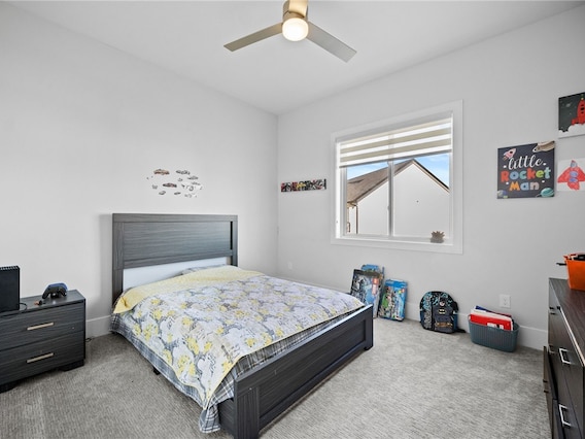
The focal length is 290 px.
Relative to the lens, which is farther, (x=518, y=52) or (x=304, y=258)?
(x=304, y=258)

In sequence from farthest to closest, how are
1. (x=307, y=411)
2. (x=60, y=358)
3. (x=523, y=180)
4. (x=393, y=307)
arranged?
1. (x=393, y=307)
2. (x=523, y=180)
3. (x=60, y=358)
4. (x=307, y=411)

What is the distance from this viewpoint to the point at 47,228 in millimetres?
2542

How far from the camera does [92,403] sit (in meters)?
1.83

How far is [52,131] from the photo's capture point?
8.44ft

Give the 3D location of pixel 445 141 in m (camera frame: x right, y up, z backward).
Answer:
(1.66, 0.84, -3.21)

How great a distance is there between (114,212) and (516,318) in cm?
398

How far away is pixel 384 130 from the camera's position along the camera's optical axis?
3594 millimetres

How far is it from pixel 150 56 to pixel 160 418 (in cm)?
329

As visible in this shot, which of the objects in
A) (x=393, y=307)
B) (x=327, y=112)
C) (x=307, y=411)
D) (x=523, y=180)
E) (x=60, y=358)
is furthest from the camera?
(x=327, y=112)

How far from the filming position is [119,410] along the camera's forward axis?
1767 mm

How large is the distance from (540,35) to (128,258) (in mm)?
4307

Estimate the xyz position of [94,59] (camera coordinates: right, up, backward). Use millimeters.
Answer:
(-1921, 1551, -2822)

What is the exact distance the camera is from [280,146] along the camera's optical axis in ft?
15.5

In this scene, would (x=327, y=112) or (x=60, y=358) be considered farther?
(x=327, y=112)

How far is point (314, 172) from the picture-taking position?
427 centimetres

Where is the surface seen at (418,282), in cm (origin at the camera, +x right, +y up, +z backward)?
(142, -71, -331)

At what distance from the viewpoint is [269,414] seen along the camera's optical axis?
1.64 meters

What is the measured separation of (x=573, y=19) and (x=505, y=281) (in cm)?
226

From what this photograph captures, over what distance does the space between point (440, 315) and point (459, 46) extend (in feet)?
8.89

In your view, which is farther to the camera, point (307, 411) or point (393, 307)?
point (393, 307)

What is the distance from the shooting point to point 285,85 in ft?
12.2

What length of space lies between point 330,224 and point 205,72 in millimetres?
2453
